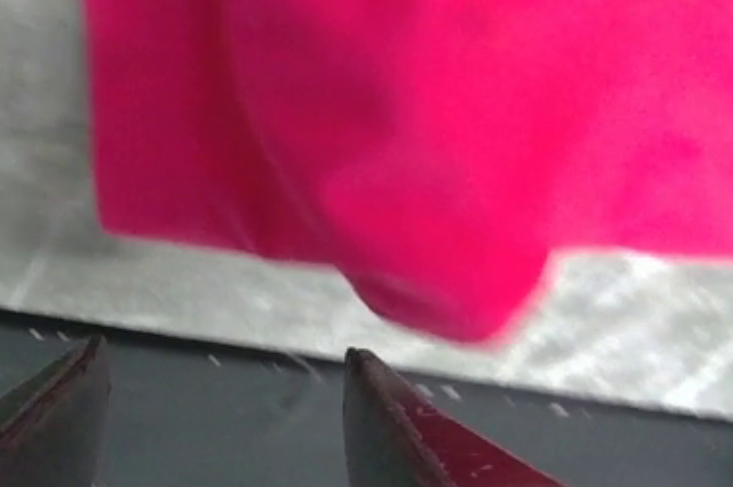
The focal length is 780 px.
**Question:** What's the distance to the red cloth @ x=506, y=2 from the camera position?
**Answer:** Roughly 0.131 m.

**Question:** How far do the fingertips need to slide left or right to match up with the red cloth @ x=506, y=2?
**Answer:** Right by 0.048 m.

